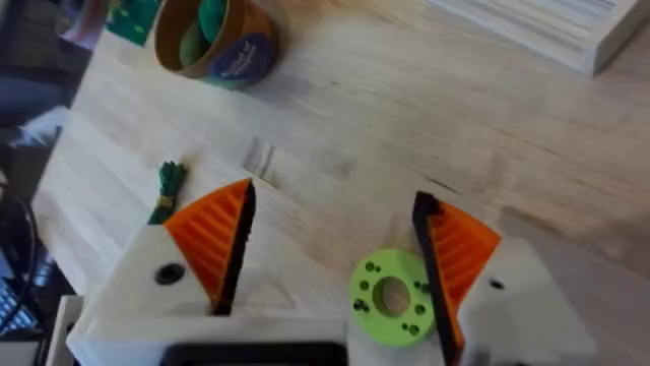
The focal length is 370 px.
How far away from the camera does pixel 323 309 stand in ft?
1.308

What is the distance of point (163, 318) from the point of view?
0.389ft

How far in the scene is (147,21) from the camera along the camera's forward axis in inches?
27.14

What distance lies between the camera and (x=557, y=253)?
0.977 feet

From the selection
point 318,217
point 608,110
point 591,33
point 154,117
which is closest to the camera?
point 591,33

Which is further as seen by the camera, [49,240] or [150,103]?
[49,240]

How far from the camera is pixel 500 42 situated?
34.4cm

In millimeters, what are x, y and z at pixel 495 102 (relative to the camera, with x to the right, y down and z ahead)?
(151, -69, 339)

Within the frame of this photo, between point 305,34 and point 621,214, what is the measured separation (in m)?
0.384

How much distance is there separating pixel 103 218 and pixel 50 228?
19.6cm

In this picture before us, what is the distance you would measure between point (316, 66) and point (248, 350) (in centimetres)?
39.7

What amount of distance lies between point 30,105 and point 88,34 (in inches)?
25.97

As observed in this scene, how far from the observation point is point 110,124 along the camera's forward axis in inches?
27.77

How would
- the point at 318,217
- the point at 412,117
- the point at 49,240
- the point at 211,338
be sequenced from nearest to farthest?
the point at 211,338 → the point at 412,117 → the point at 318,217 → the point at 49,240

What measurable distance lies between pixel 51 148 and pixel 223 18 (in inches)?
34.73

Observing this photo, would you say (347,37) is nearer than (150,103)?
Yes

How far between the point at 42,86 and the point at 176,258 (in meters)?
1.428

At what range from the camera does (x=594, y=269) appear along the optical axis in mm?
284

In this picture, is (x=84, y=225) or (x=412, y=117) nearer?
(x=412, y=117)

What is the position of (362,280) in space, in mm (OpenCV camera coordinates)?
(32, 99, 361)

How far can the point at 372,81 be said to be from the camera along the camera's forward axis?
16.21 inches

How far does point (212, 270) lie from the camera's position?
14.9 cm

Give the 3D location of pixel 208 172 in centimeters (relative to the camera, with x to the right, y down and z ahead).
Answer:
(-17.2, -0.8, 53.1)
